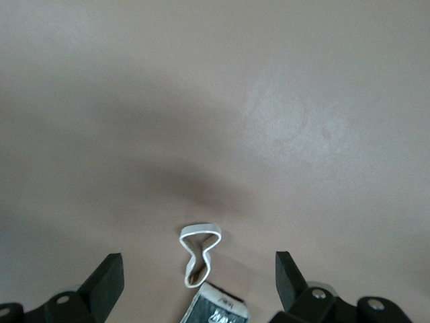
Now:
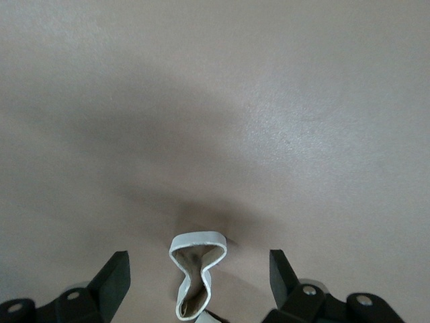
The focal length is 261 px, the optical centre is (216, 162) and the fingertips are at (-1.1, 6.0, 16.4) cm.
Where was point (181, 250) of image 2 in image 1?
[188, 237]
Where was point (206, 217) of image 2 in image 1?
[205, 207]
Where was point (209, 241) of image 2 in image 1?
[208, 231]
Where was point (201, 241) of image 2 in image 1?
[202, 231]
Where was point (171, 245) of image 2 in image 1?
[181, 233]
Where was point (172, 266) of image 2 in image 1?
[181, 248]
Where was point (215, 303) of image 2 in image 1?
[213, 275]
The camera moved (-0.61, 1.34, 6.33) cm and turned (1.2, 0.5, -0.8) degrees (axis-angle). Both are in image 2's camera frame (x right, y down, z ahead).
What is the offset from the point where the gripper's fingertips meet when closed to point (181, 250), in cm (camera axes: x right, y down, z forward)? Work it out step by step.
In image 1: (188, 237)
Lens distortion: small
Corrected for the turn = (188, 237) rotated by (-1.2, -0.5, 0.8) degrees = (184, 243)
Parallax in y = 243 − 250 = -7 px, too small to triangulate
Depth by eye ≈ 17.9 cm
Right of the camera = (x − centre x) × depth / focal length = (181 − 216) × 17.9 / 261 = -2.4 cm
Down from the camera = (y − centre y) × depth / focal length = (250 − 162) × 17.9 / 261 = 6.0 cm
From the fingertips = (right, down, depth) − fingertips = (-2.4, 6.0, 17.9) − (-1.1, 6.0, 16.4) = (-1.3, 0.0, 1.5) cm
Is that point where the fingertips would close? no
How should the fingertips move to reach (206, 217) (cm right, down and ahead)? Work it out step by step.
In image 1: (205, 207)
Lens distortion: small
Corrected for the turn = (205, 207) rotated by (-1.2, -0.5, 0.8) degrees = (202, 212)
Parallax in y = 212 − 217 = -5 px, too small to triangulate
Depth by eye ≈ 17.6 cm
Right of the camera = (x − centre x) × depth / focal length = (206 − 216) × 17.6 / 261 = -0.7 cm
Down from the camera = (y − centre y) × depth / focal length = (217 − 162) × 17.6 / 261 = 3.7 cm
From the fingertips = (right, down, depth) − fingertips = (-0.7, 3.7, 17.6) − (-1.1, 6.0, 16.4) = (0.4, -2.3, 1.2) cm
Is that point where the fingertips would close? no
